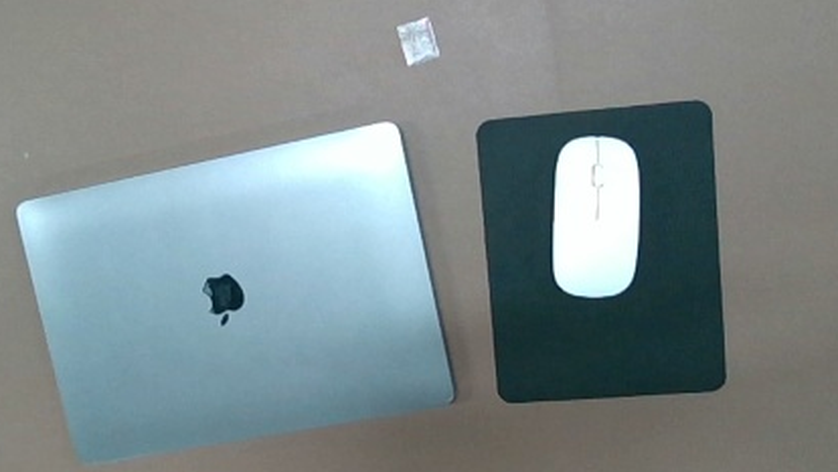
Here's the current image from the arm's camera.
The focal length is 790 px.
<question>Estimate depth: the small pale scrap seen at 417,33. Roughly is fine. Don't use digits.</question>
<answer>Fifty-six centimetres</answer>
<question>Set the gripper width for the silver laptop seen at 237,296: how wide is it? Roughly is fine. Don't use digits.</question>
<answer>Twenty-one centimetres</answer>
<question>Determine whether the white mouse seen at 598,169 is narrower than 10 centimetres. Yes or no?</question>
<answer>Yes</answer>
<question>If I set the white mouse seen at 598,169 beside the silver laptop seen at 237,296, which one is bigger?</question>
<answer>The silver laptop</answer>
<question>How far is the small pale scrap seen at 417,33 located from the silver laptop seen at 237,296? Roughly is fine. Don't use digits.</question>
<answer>Twenty-three centimetres</answer>
